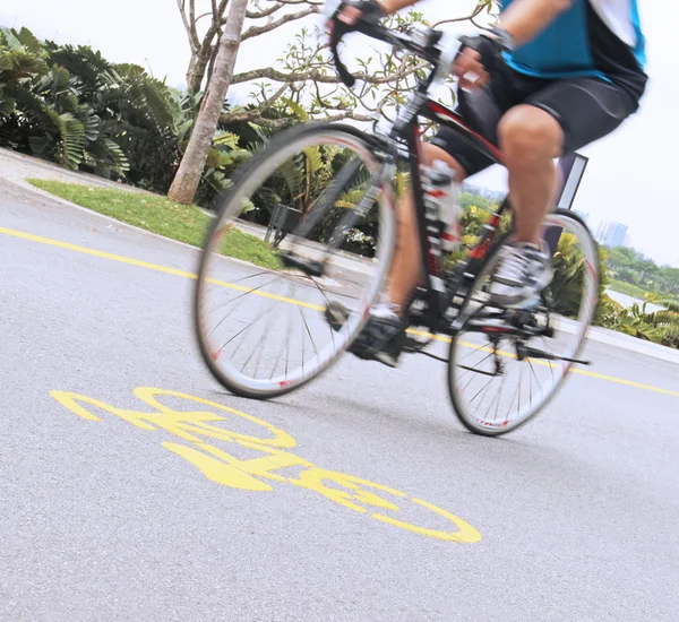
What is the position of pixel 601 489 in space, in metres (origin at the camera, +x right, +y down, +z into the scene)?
(1.11, 0.76, 4.32)

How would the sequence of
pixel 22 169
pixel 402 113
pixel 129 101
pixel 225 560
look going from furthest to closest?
1. pixel 129 101
2. pixel 22 169
3. pixel 402 113
4. pixel 225 560

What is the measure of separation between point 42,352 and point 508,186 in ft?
6.00

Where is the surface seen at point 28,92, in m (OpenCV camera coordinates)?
(-3.95, -2.79, 12.95)

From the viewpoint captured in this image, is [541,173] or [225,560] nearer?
[225,560]

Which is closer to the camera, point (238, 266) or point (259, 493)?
point (259, 493)

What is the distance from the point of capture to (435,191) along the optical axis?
145 inches

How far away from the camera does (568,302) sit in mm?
4598

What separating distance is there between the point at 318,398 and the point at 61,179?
300 inches

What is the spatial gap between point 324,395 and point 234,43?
7.54 meters

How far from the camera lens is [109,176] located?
13.9 metres

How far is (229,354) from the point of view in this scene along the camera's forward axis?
3.86 meters

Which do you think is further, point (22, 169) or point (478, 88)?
point (22, 169)

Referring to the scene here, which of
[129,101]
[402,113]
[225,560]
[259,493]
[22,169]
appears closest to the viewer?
[225,560]

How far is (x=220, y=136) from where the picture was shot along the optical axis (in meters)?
14.4

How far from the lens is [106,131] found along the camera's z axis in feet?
46.2

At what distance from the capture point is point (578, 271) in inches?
187

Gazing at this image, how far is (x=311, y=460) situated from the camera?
3.39 m

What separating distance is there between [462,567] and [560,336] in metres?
1.94

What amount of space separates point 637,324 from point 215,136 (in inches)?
296

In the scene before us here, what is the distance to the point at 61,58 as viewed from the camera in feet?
46.1

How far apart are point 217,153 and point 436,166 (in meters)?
10.2

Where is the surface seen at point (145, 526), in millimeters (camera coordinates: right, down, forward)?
(-473, 526, 2480)
